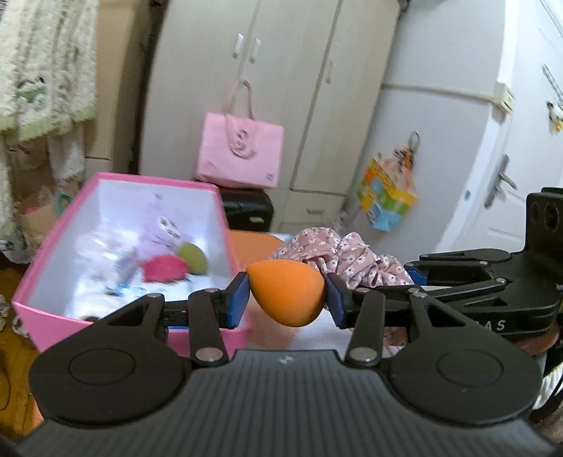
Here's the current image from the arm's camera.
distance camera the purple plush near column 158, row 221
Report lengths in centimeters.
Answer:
The depth is 36.2 cm.
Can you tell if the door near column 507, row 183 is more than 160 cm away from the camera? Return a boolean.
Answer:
false
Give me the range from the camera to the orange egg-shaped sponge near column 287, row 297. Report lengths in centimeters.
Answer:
Depth: 13.1 cm.
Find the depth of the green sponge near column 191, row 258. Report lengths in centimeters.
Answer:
I'd estimate 35.0 cm.
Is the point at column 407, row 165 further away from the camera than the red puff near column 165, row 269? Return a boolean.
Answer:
true
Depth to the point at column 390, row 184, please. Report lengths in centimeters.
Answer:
Approximately 94.5 cm.
